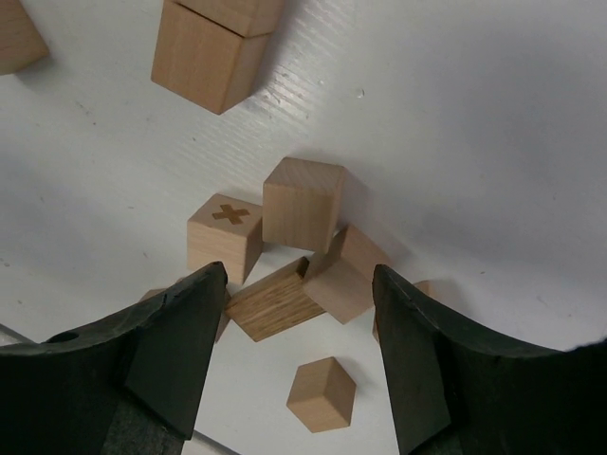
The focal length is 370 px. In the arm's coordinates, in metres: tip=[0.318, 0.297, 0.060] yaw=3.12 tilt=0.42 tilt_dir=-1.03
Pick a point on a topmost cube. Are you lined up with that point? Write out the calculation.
Topmost cube: pixel (249, 18)
Where the gripper would land: (308, 249)
Error right in the image ≈ -0.018 m
Error up in the image ≈ 0.089 m
Image right, in the arm's axes = (cos(yaw), sin(yaw)) = (cos(3.12), sin(3.12)) = (-1.000, 0.022)
Image up, in the arm's axes = (-sin(yaw), cos(yaw)) = (-0.022, -1.000)
Move = error right × image right + error up × image up = -0.018 × (-1.000, 0.022) + 0.089 × (-0.022, -1.000) = (0.016, -0.089) m
New position = tip + move = (0.318, 0.297) + (0.016, -0.089) = (0.334, 0.208) m
Length of the move = √(0.016² + (-0.089)²) = 0.090 m
Lined up (within 0.02 m)? 0.090 ≥ 0.02, so no
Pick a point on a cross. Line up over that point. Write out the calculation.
Cross: pixel (229, 212)
Where the gripper would land: (308, 249)
Error right in the image ≈ -0.043 m
Error up in the image ≈ 0.005 m
Image right, in the arm's axes = (cos(yaw), sin(yaw)) = (cos(3.12), sin(3.12)) = (-1.000, 0.022)
Image up, in the arm's axes = (-sin(yaw), cos(yaw)) = (-0.022, -1.000)
Move = error right × image right + error up × image up = -0.043 × (-1.000, 0.022) + 0.005 × (-0.022, -1.000) = (0.043, -0.006) m
New position = tip + move = (0.318, 0.297) + (0.043, -0.006) = (0.361, 0.291) m
Length of the move = √(0.043² + (-0.006)²) = 0.043 m
Lined up already (within 0.02 m)? 0.043 ≥ 0.02, so no
